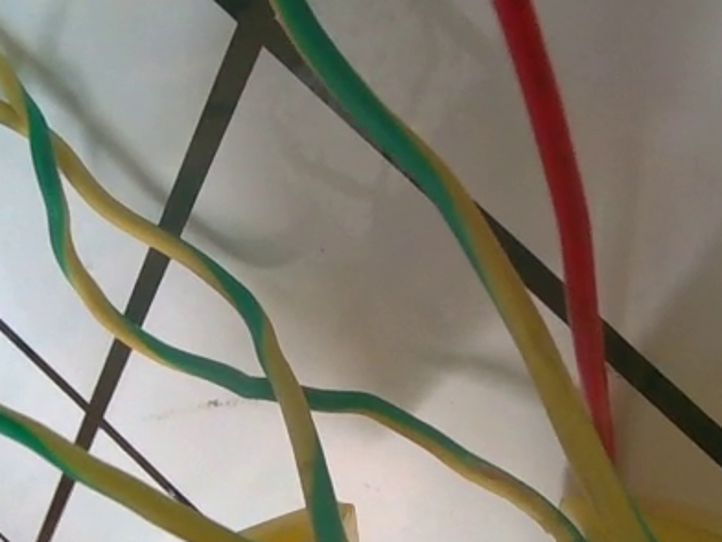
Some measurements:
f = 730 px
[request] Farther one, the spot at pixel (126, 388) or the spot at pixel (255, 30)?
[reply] spot at pixel (126, 388)
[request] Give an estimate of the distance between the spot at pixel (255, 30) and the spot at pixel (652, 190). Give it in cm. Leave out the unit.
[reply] 4.8
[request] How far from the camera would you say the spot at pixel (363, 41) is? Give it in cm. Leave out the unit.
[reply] 7.7
